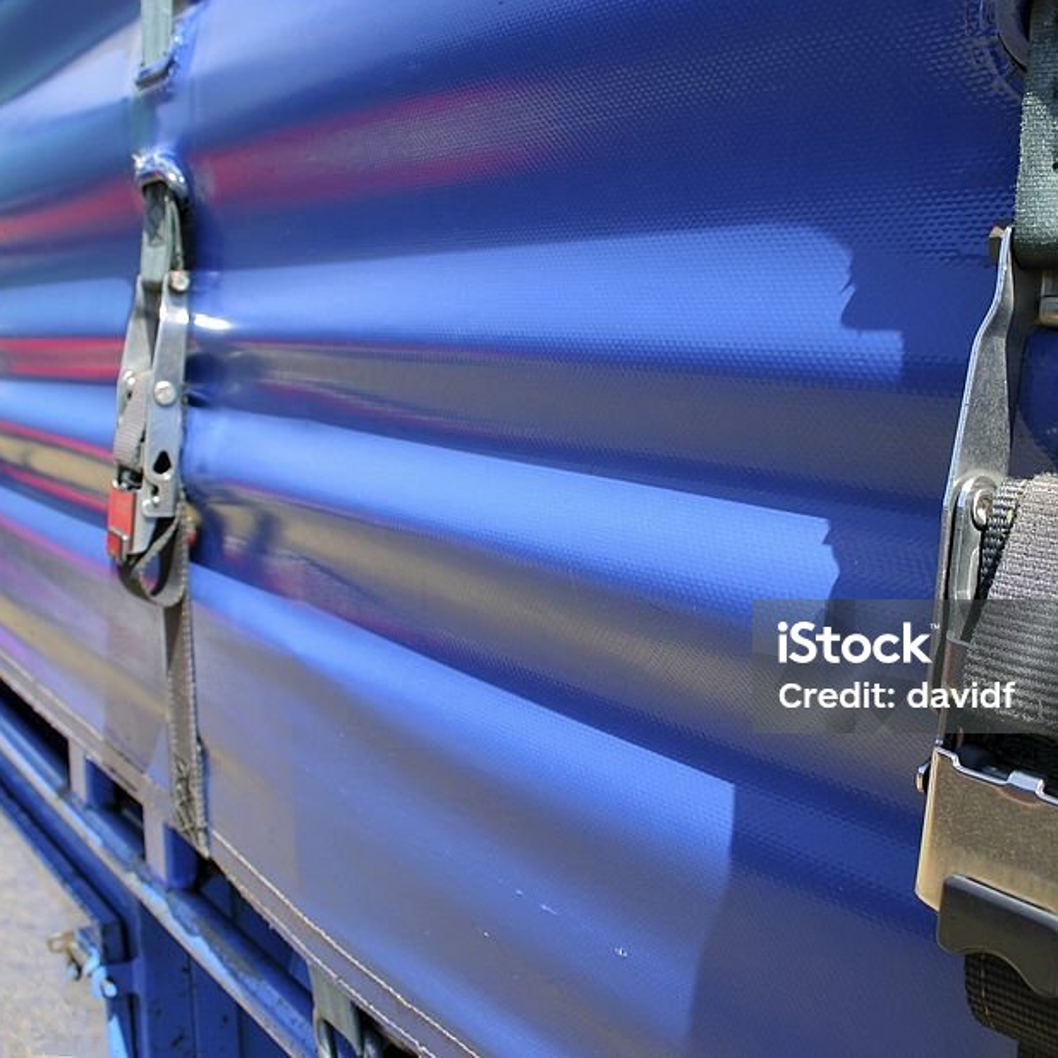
Quick one: depth of the surface at <981, 102>? Report lengths in mm. A rough figure will do.
368
In this picture, how far from the camera is the metal ratchet buckle at <1017, 820>? Report lengths in mm. A rough figure will do.
330
Please tell me the depth of the load strap at <158, 476> as seen from the camera. Report lengths in mm. A rough figure will do.
677
